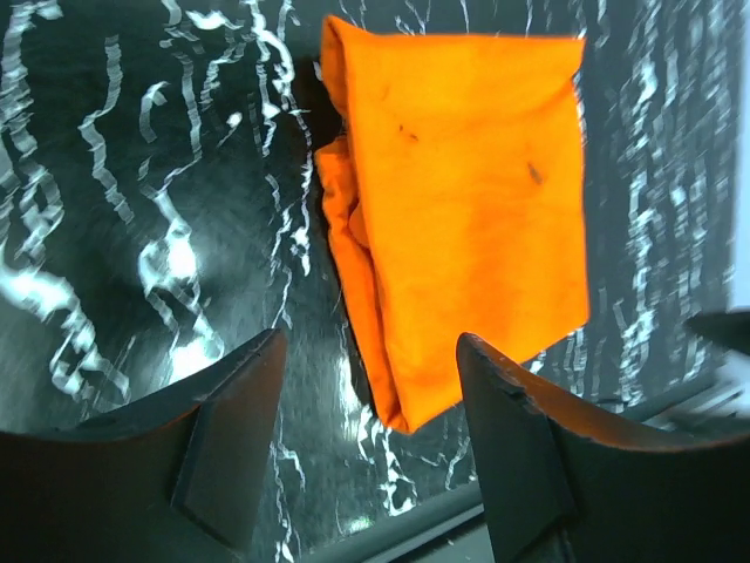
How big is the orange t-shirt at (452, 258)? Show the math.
Real span ~ 22.9 cm
Edges: (448, 34), (455, 404)
Apparent span = sqrt((455 - 448)**2 + (404 - 34)**2) = 370 px
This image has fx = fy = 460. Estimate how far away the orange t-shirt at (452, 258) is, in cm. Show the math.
Distance from the camera = focal length * real span / apparent span = 460 * 22.9 / 370 = 28.5 cm
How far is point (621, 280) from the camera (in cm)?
46.8
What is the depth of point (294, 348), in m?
0.27
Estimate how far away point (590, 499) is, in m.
0.06
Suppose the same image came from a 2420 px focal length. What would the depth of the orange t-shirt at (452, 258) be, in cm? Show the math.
Distance from the camera = focal length * real span / apparent span = 2420 * 22.9 / 370 = 149.8 cm
